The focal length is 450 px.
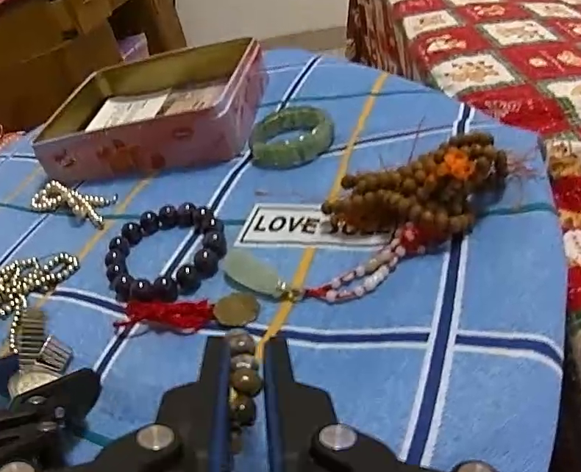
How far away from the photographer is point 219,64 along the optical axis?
17.31 inches

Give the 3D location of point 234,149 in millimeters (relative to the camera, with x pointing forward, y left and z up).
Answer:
(341, 42, 66)

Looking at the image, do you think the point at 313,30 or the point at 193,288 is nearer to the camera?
the point at 193,288

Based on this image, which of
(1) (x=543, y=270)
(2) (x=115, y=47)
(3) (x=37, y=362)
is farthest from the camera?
(2) (x=115, y=47)

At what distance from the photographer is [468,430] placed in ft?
0.459

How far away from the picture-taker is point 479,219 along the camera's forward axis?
21.7cm

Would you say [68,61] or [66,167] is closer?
[66,167]

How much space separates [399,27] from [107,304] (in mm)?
587

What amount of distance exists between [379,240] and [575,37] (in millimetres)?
410

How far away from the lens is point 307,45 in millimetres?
2207

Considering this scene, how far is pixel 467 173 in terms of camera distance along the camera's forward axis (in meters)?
0.203

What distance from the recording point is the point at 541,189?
8.26 inches

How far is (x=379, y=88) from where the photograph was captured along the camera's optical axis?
1.188 feet

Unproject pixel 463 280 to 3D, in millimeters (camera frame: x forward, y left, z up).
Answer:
(194, -79, -20)

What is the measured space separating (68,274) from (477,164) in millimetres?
253

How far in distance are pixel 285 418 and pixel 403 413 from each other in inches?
3.32

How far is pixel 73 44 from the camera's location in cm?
111.7
